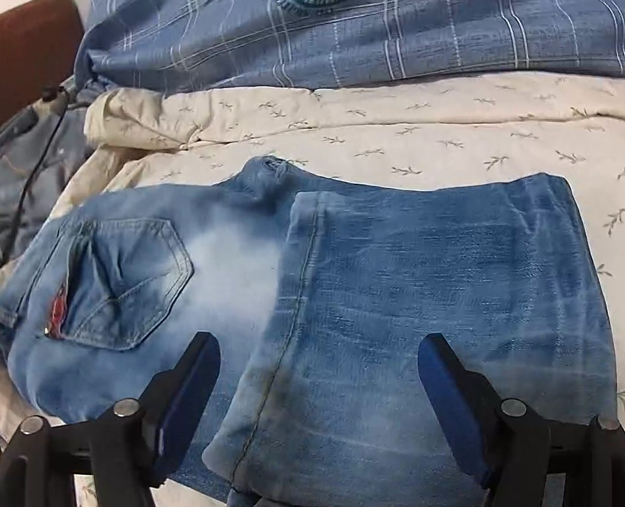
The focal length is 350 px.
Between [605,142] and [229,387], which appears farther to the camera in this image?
[605,142]

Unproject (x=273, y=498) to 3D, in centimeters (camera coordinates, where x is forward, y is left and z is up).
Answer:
(11.0, 1.5, -9.3)

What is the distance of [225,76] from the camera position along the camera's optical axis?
478 mm

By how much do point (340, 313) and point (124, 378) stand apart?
131mm

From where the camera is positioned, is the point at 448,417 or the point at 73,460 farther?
the point at 448,417

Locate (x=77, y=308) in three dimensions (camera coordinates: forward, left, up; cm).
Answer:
(20.3, 16.2, -3.9)

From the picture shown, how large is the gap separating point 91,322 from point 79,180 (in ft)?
1.03

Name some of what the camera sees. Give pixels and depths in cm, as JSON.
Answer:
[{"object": "folded jeans", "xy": [365, 295], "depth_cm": 16.3}]

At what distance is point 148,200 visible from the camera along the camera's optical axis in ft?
0.86

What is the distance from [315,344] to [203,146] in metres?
0.39

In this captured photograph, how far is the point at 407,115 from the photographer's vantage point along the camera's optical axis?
0.34 metres

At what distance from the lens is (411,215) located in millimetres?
176

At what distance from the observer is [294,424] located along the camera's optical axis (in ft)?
0.43

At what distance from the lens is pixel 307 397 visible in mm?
140

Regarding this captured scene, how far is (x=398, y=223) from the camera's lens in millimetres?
176

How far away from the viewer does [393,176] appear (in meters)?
0.27

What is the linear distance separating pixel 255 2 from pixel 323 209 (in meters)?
0.41

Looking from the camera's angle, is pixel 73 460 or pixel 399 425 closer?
pixel 73 460
